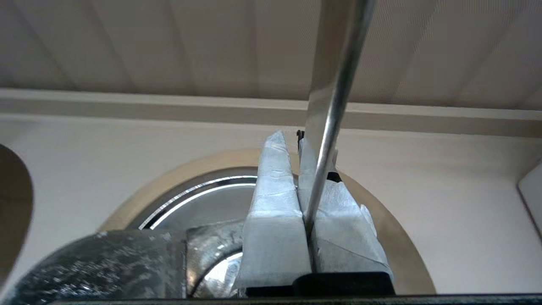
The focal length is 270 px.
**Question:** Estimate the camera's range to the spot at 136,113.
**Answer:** 13.2 inches

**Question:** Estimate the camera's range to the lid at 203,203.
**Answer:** 10.3 inches

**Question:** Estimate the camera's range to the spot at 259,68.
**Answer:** 12.0 inches

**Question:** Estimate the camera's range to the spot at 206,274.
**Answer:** 8.9 inches

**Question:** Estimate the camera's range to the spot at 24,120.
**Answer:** 13.2 inches

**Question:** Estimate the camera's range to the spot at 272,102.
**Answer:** 12.7 inches

